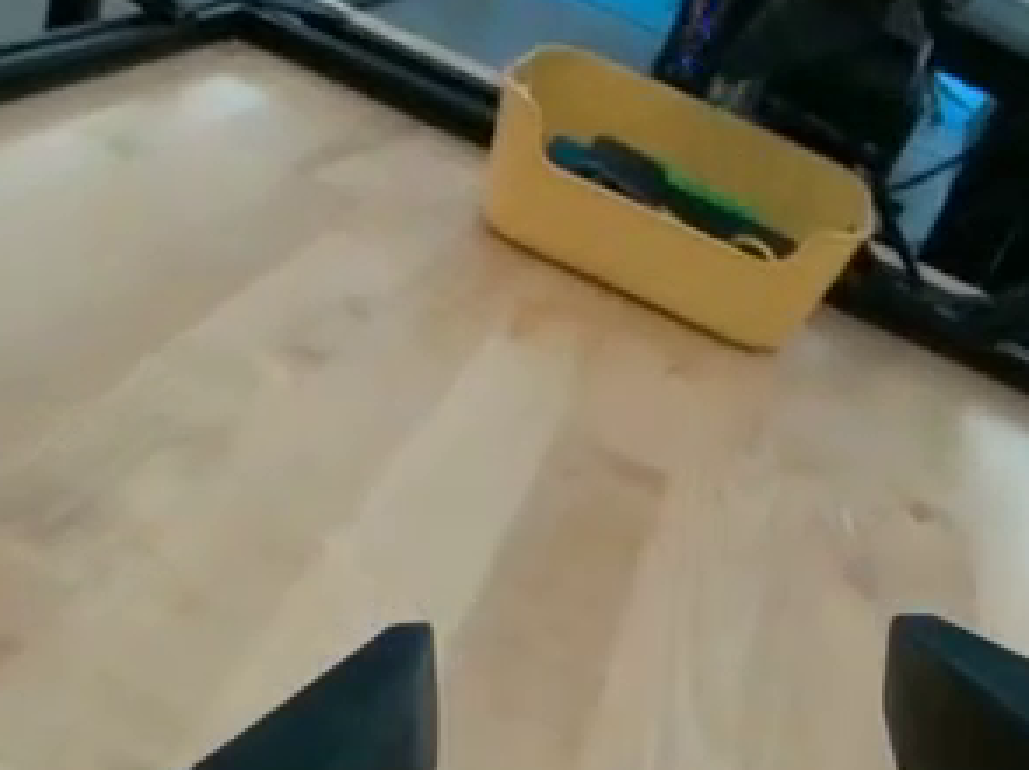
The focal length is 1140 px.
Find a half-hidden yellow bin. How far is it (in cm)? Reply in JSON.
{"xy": [579, 96], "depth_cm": 66.4}
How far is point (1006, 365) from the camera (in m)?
0.698
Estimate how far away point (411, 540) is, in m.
0.367
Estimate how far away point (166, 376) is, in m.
0.392
